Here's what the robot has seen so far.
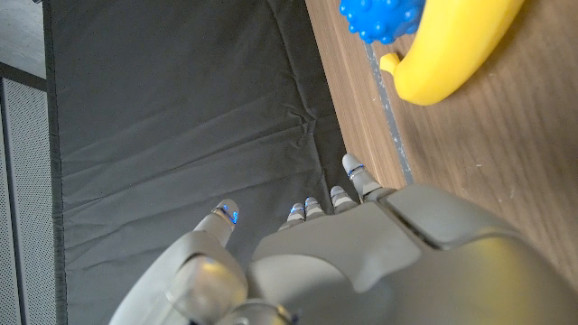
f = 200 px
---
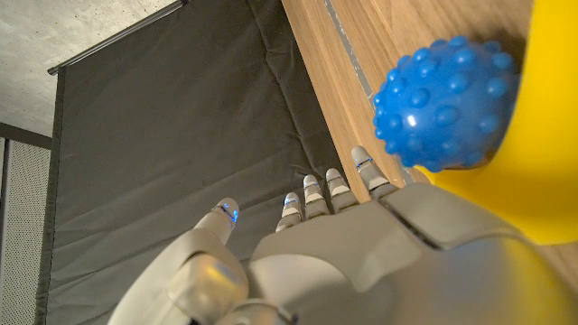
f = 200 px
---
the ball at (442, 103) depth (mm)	83
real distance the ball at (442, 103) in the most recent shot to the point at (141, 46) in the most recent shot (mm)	941
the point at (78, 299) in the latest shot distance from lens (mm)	505
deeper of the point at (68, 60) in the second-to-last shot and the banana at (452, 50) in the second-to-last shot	point at (68, 60) in the second-to-last shot
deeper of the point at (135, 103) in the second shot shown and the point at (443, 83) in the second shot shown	point at (135, 103) in the second shot shown
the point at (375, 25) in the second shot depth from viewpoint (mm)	190
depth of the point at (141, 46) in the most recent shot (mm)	721
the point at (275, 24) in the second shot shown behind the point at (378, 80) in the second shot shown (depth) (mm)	422
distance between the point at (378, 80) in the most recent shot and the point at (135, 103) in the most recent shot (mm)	744
